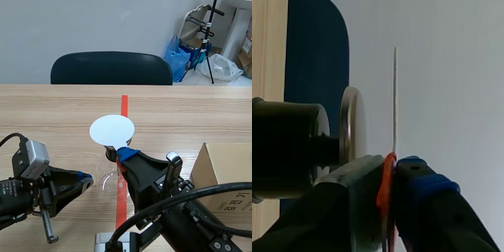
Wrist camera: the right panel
<question>Camera distance of point (302, 53)? I need it in millimetres.</question>
<answer>605 mm</answer>
<question>So how far is point (413, 23) from point (373, 86)? I need it in millimetres.</question>
<answer>233 mm</answer>
<question>How far away does point (394, 36) sit from the point where this was shot? I need it in millimetres.</question>
<answer>1063 mm</answer>
<question>Estimate depth: point (373, 86). I need it in millimetres.</question>
<answer>1186 mm</answer>
<question>How far from point (411, 120) is point (302, 53)? I need it in millimetres.</question>
<answer>697 mm</answer>
<question>What's the depth to point (413, 23)? I need it in millimetres.</question>
<answer>1033 mm</answer>
<question>Depth to point (411, 120), please. I need it in millimetres.</question>
<answer>1263 mm</answer>
